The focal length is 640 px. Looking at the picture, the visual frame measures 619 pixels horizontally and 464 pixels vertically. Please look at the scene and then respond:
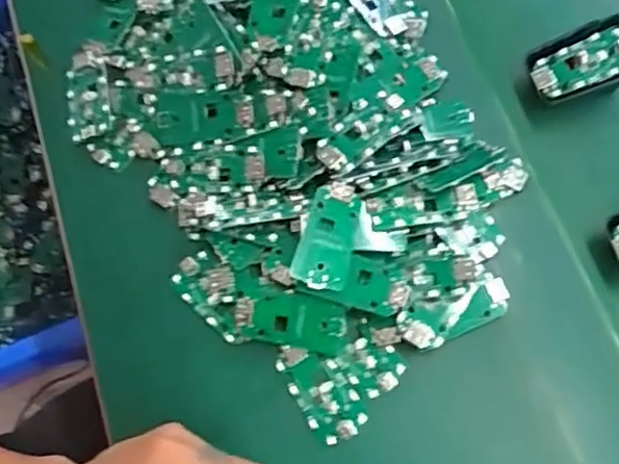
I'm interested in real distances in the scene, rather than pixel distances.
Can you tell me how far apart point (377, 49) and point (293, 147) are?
92 millimetres

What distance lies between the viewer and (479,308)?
37.5cm

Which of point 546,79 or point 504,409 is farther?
point 546,79

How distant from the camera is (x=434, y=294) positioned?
36.7 centimetres

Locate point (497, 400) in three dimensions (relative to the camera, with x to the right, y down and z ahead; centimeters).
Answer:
(10.6, 9.5, 35.8)

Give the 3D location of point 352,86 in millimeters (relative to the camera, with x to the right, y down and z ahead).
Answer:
(28, -93, 410)

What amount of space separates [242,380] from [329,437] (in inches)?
2.46

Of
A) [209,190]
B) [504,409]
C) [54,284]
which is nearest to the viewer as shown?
[504,409]

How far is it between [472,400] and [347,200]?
0.444 feet

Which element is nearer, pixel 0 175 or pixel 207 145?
pixel 207 145

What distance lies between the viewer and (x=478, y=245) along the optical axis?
0.375 m

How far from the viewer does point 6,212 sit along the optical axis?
795 mm

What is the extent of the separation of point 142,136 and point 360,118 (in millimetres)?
142

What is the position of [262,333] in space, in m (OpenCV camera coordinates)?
(-0.027, 0.059, 0.374)

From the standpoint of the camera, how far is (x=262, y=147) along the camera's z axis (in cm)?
40.0

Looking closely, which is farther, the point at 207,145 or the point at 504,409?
the point at 207,145

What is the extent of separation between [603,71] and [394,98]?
0.140 meters

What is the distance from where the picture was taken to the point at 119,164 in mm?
420

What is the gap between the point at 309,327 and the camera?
37.5 cm

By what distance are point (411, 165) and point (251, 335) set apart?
13.9 cm

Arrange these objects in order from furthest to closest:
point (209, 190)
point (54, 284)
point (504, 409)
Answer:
1. point (54, 284)
2. point (209, 190)
3. point (504, 409)

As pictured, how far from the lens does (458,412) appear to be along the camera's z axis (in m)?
0.360

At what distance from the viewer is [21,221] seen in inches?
31.18
